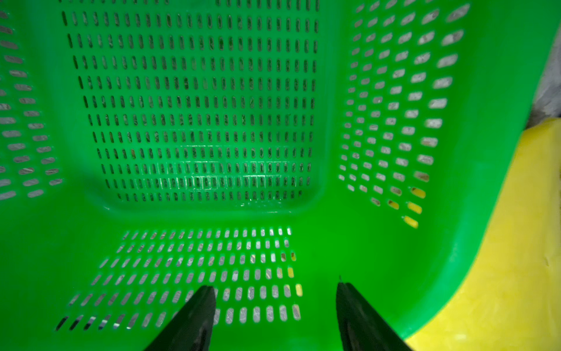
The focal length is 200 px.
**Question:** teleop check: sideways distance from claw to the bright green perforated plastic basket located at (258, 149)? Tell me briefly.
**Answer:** Should be 1.9 cm left.

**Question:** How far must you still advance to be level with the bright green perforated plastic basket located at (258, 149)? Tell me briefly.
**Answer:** That'd be 12.8 cm.

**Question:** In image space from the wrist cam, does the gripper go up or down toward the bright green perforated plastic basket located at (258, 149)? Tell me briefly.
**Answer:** Move the hand up.

